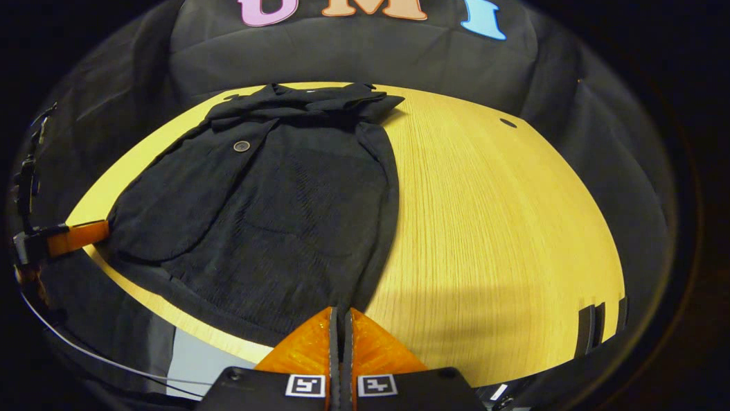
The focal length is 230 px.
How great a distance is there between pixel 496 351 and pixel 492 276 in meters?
0.068

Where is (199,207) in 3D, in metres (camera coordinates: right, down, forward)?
(-0.149, -0.004, 0.168)

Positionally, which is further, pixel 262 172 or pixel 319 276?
pixel 262 172

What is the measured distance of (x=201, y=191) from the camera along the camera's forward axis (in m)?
0.183

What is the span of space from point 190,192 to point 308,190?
0.408 feet

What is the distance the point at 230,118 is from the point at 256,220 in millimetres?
246

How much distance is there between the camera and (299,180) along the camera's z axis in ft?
0.683

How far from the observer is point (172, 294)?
11.0 cm

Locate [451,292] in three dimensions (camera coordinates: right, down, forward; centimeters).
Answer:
(6.4, 6.7, 14.4)

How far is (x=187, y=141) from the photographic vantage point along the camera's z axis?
0.870 feet

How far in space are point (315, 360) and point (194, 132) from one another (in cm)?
39.7

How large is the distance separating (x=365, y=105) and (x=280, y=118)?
0.120 m

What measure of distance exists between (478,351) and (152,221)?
30.2 centimetres

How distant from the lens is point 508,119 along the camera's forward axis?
54.7cm

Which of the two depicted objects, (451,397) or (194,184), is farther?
(194,184)

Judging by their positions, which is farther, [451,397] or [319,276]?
[319,276]

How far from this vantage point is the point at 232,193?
0.625ft

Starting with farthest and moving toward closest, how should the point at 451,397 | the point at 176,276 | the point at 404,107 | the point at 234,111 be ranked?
the point at 404,107, the point at 234,111, the point at 176,276, the point at 451,397

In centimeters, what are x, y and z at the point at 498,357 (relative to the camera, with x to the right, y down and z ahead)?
(10.1, 11.1, 10.5)

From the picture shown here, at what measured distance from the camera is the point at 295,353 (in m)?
0.074

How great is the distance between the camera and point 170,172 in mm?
207

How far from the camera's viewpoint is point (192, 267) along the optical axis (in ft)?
0.415

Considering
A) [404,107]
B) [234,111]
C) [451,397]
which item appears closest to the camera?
[451,397]
